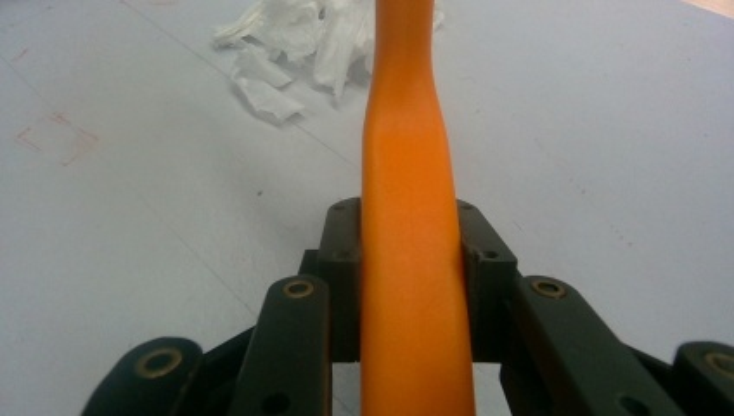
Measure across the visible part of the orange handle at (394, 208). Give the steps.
Physical size ~ 2.2 cm
Endpoints: (360, 208), (456, 208)
Size in pixels = 456 - 360 = 96 px
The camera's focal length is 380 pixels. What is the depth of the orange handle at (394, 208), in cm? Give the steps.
Distance = focal length * physical size / size in pixels = 380 * 2.2 / 96 = 8.7 cm
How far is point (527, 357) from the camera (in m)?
0.067
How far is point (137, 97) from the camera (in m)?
0.240
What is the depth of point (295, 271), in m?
0.181
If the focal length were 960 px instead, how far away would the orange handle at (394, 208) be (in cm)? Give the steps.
Distance = focal length * physical size / size in pixels = 960 * 2.2 / 96 = 22.0 cm
